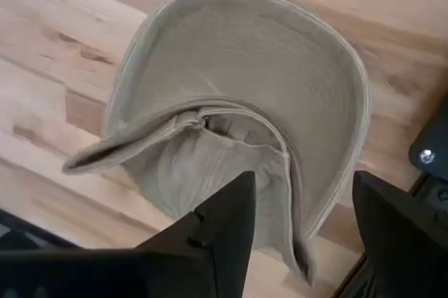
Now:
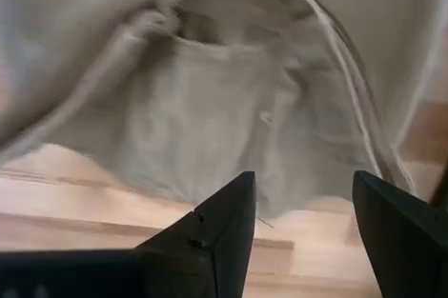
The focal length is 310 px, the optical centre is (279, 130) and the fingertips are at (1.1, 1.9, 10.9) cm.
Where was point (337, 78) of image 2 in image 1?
[285, 188]
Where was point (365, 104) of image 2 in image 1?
[295, 208]
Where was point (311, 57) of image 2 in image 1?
[275, 171]
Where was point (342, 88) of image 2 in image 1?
[286, 195]
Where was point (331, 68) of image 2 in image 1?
[283, 181]
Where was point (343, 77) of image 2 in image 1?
[287, 190]
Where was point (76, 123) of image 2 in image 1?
[130, 161]
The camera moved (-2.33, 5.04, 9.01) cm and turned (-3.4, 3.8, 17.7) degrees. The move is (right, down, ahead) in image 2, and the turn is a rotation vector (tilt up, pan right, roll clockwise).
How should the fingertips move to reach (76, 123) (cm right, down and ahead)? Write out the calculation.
In image 1: (130, 161)
Lens distortion: small
Without the rotation = (130, 161) rotated by (3.4, -3.8, -17.7) degrees = (120, 192)
Parallax in y = 192 - 123 = 69 px
Pixels from centre = 192 - 130 = 62 px
Depth = (focal length * move down - pixels from centre * move ahead) / parallax = (310 * 5.04 - 62 * 9.01) / 69 = (1562.4 - 558.62) / 69 = 1003.78 / 69 = 14.5 cm
Right of the camera = (x - centre x) * depth / focal length = (76 - 279) * 14.5 / 310 = -9.5 cm
Down from the camera = (y - centre y) * depth / focal length = (123 - 130) * 14.5 / 310 = -0.3 cm
Offset = (right, down, depth) - fingertips = (-9.5, -0.3, 14.5) - (1.1, 1.9, 10.9) = (-10.6, -2.2, 3.6) cm
Is that point where the fingertips would close? no
